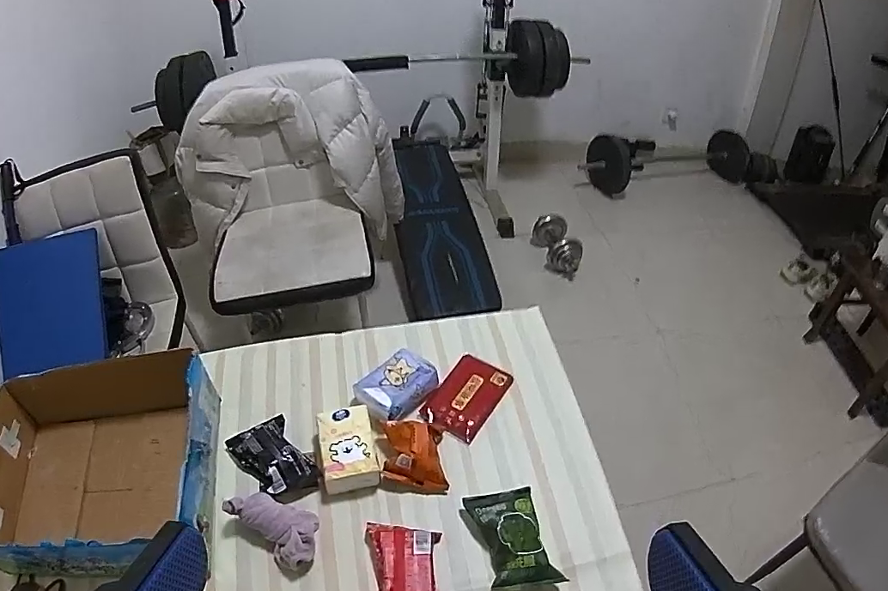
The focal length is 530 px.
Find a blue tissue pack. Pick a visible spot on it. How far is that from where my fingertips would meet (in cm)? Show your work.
Where the fingertips would meet: pixel (428, 519), depth ≈ 12.9 cm
Blue tissue pack: pixel (395, 384), depth ≈ 66.8 cm
Forward = object depth - fingertip depth = 66.8 - 12.9 = 53.9 cm
Right of the fingertips ≈ -3.7 cm
Down from the fingertips ≈ -2.3 cm
Straight-line distance = √(forward² + right² + down²) = √(53.9² + (-3.7)² + (-2.3)²) = 54.1 cm
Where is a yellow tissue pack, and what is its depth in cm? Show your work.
Pixel: (348, 453)
Edge pixels: (340, 409), (354, 490)
Size in pixels = √((354 - 340)² + (490 - 409)²) = 82 px
True size ≈ 9.7 cm
Depth = focal length × true size / size in pixels = 530 × 9.7 / 82 = 62.7 cm
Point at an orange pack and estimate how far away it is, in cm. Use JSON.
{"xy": [412, 453], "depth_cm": 58.8}
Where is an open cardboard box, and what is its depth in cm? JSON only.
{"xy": [3, 479], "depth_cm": 54.7}
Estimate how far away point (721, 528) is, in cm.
126.4
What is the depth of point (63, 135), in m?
1.216
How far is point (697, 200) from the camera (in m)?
2.234
